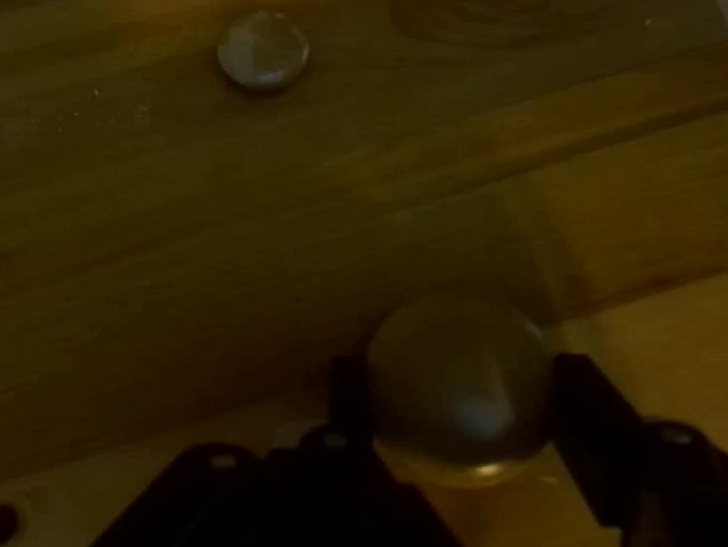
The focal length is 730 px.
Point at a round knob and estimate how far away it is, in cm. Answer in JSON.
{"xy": [460, 385], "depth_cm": 16.0}
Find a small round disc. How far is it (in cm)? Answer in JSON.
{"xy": [264, 49], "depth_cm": 35.6}
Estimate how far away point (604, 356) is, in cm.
18.2
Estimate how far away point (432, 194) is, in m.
0.196
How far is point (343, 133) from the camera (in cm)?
36.1
